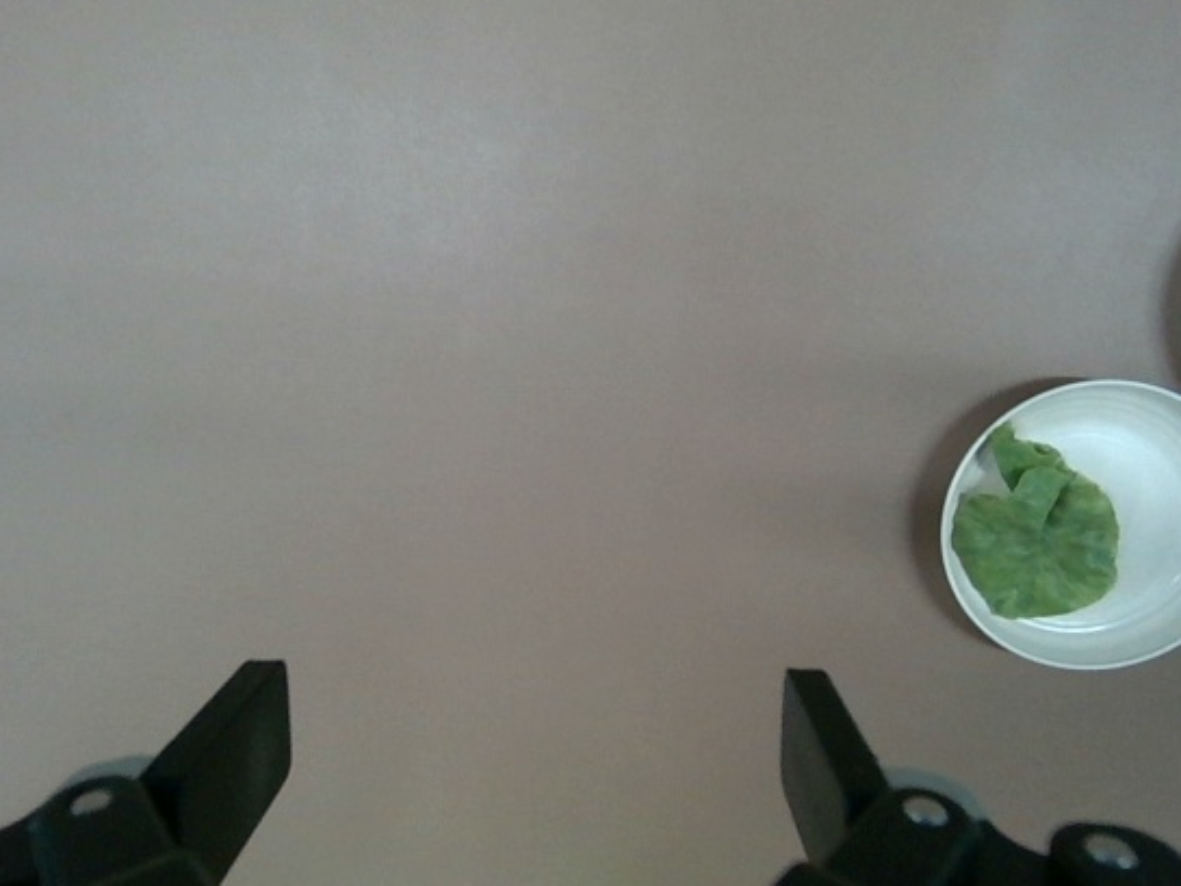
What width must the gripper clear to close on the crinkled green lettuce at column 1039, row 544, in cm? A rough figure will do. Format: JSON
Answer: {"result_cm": 11}
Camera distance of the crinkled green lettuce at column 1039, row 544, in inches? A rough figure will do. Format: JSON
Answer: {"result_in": 22}
